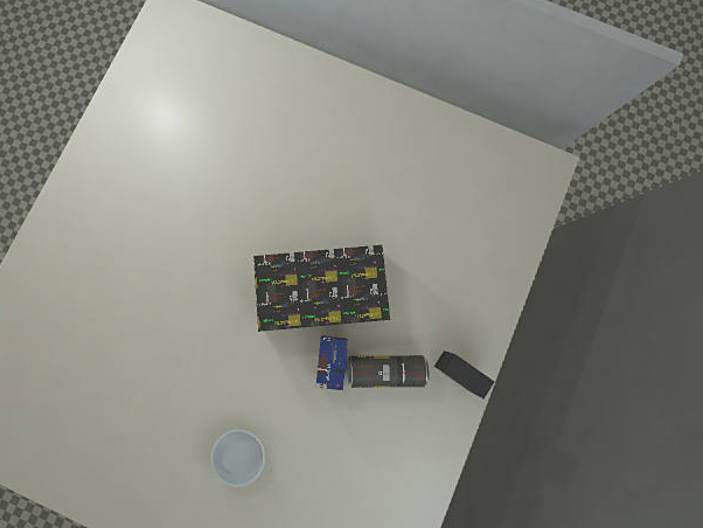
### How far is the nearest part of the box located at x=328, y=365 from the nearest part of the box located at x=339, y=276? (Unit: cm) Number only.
1.8

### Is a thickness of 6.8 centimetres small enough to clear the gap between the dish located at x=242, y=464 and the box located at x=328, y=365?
Yep

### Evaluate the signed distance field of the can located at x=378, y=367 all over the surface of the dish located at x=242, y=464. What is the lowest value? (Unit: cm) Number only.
17.4

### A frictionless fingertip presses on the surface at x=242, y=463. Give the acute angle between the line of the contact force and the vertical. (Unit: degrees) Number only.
0

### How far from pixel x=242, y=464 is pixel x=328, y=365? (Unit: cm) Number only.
23.2

